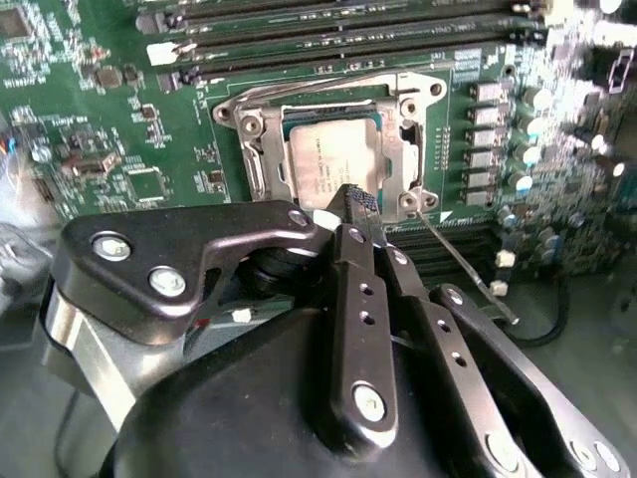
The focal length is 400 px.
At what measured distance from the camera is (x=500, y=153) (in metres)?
0.190

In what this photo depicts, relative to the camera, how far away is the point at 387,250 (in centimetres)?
12.7

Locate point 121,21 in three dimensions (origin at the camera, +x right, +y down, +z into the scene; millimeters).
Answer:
(-77, -85, 154)

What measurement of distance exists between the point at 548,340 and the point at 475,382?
0.151 metres

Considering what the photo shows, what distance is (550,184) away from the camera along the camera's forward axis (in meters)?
0.201

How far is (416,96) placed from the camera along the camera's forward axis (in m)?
0.170

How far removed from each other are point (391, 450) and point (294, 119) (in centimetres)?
14.1

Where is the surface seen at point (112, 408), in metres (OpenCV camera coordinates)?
(-0.034, 0.029, 0.066)

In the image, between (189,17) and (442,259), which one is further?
(442,259)

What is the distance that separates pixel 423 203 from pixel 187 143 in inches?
4.69

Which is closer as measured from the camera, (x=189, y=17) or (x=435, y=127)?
(x=189, y=17)

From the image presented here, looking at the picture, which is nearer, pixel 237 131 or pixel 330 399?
pixel 330 399

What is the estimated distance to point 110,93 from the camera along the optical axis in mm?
168

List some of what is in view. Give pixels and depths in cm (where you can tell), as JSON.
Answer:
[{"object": "cpu cover", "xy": [398, 149], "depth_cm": 17.0}, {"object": "thin wire lever", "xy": [478, 281]}]

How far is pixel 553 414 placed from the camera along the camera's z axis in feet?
0.281

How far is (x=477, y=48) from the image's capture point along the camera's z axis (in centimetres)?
16.2

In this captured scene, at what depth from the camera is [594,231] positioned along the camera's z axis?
21.9 cm

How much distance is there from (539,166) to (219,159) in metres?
0.158
